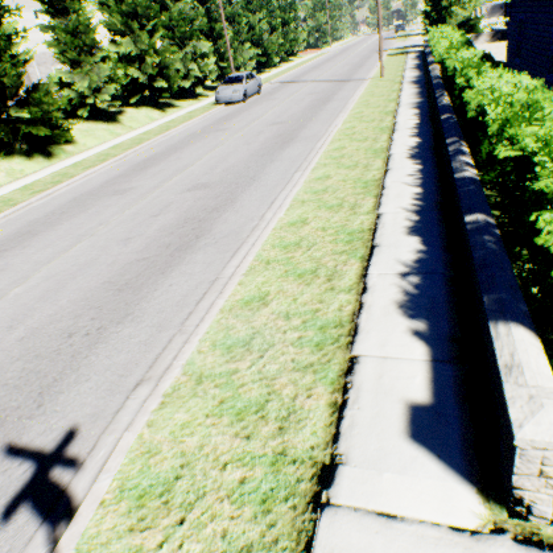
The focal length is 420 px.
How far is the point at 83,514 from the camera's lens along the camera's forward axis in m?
3.70

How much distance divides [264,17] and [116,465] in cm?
4848

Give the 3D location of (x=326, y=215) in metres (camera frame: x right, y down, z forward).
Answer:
(0.98, -1.23, 8.33)

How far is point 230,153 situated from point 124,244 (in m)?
7.00

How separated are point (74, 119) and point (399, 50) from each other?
3285 centimetres

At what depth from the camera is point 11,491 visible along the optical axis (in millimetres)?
4124

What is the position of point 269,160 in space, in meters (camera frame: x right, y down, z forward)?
(-0.22, -3.70, 13.08)

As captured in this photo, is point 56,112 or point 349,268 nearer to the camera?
point 349,268

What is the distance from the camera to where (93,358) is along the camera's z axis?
573 centimetres

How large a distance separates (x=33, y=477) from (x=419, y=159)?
995 centimetres

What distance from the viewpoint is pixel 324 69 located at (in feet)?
124

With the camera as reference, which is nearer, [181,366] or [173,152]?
[181,366]

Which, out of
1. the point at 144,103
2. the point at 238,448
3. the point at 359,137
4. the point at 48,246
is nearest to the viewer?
the point at 238,448

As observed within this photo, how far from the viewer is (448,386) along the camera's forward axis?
4.27 m

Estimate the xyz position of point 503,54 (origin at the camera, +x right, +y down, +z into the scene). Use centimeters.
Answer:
(1431, -1408, 2605)

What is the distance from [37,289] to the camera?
7.76 m

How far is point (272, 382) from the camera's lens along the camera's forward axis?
15.3 feet

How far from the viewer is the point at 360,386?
444 centimetres

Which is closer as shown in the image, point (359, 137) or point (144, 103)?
point (359, 137)

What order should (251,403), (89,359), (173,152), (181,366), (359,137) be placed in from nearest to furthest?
1. (251,403)
2. (181,366)
3. (89,359)
4. (359,137)
5. (173,152)

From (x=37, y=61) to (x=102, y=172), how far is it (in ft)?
56.3

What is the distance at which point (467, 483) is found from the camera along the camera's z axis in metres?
3.43

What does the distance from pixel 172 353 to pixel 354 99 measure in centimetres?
1789
